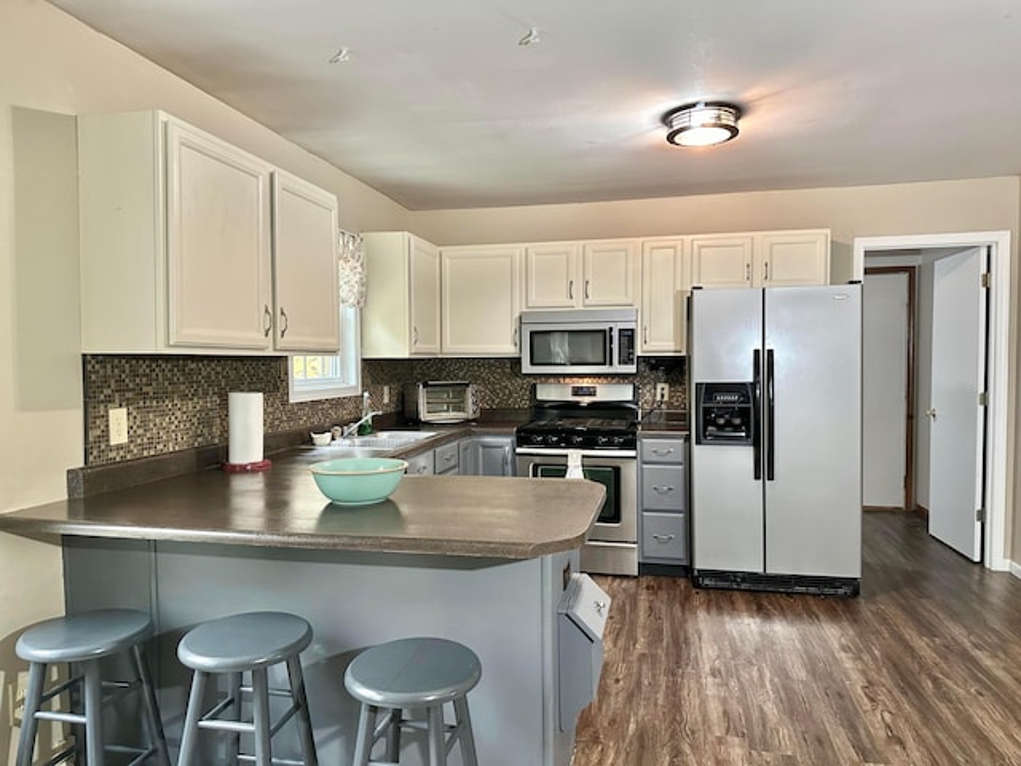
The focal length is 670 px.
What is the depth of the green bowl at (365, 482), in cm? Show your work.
Opposite edges: (310, 469), (407, 469)
Actual size ≈ 28.9 cm
Size in the image = 407 - 310 = 97 px
Distance = focal length · actual size / size in the image = 670 · 28.9 / 97 = 199.6 cm
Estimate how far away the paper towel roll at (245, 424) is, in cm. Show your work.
Opposite edges: (246, 392), (245, 465)
Actual size ≈ 29.8 cm
Size in the image = √((246 - 245)² + (465 - 392)²) = 73 px
Distance = focal length · actual size / size in the image = 670 · 29.8 / 73 = 273.5 cm
